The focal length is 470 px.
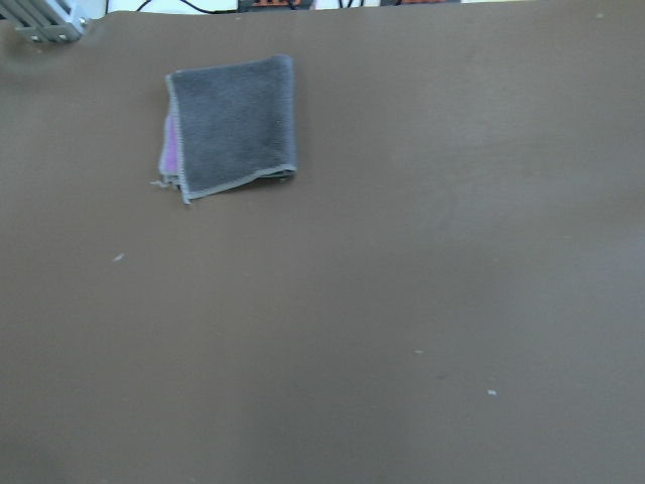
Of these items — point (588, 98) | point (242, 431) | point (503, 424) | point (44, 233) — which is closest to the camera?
point (503, 424)

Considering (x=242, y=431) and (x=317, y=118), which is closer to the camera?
(x=242, y=431)

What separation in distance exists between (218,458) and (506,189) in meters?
0.329

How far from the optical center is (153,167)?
0.456m

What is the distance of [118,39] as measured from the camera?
50.3 cm

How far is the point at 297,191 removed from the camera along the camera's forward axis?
0.429m

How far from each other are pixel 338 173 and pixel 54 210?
0.930 ft

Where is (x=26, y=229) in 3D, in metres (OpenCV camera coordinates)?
(-0.294, -0.011, 0.460)

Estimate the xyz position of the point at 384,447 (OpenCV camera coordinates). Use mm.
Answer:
(47, 160, 361)

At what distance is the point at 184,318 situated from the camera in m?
0.413

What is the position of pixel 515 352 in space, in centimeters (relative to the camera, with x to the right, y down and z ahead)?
(15.0, 8.8, 36.5)

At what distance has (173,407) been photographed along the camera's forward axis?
1.294ft

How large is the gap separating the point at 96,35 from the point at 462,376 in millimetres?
509

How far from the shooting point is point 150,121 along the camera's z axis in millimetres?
470

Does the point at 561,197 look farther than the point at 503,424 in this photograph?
Yes

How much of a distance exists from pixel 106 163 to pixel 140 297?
14.5 cm

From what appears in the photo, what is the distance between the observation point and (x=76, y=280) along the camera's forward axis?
43.8 cm

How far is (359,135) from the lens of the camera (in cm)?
43.4

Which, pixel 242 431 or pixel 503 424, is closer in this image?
pixel 503 424

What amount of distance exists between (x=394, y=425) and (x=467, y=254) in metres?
0.150

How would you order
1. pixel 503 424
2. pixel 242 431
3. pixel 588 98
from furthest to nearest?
pixel 588 98, pixel 242 431, pixel 503 424

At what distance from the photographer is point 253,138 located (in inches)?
17.21

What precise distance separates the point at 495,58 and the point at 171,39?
0.329m
